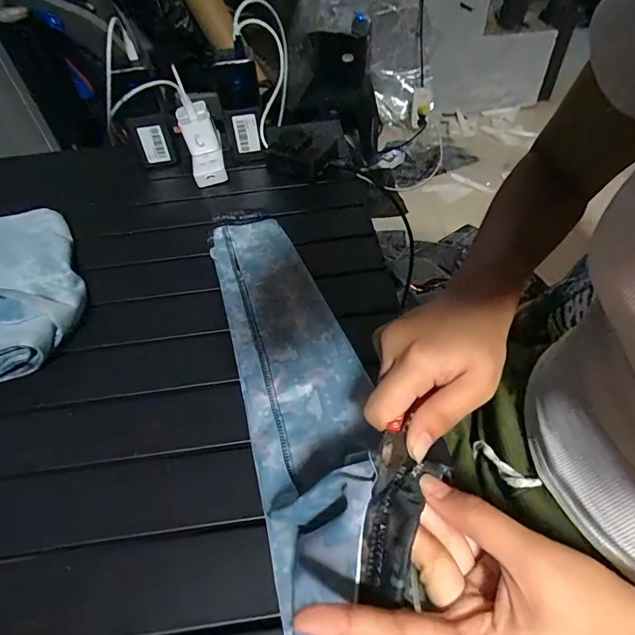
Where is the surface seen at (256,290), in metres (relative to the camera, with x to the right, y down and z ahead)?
(-0.062, -0.028, 0.425)

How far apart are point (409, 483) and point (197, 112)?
53.2 centimetres

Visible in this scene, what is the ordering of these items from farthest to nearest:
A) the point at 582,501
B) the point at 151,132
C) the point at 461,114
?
the point at 461,114 > the point at 151,132 > the point at 582,501

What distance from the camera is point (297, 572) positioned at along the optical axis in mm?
228

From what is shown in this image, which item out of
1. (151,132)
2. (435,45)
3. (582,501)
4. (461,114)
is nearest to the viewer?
(582,501)

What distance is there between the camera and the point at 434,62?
140.0 centimetres

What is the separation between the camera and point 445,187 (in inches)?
49.68

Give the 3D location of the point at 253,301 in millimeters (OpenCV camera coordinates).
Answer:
(-64, -16, 417)

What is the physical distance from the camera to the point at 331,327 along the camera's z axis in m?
0.391

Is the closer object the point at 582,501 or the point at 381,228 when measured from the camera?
the point at 582,501

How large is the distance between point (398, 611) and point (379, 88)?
1523mm

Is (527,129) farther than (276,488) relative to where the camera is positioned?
Yes

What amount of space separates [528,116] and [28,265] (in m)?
1.635

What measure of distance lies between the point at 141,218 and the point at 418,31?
122.7cm

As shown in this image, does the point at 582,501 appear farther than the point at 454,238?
No

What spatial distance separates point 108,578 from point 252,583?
0.095m

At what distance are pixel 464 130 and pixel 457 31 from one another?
0.990 feet

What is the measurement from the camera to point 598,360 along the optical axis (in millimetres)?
291

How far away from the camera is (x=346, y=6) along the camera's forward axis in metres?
1.147

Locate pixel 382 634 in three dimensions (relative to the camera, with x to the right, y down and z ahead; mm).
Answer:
(26, 125, 165)

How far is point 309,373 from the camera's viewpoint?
1.165 feet

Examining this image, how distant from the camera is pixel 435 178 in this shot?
1283 millimetres

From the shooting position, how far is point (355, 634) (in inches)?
6.46
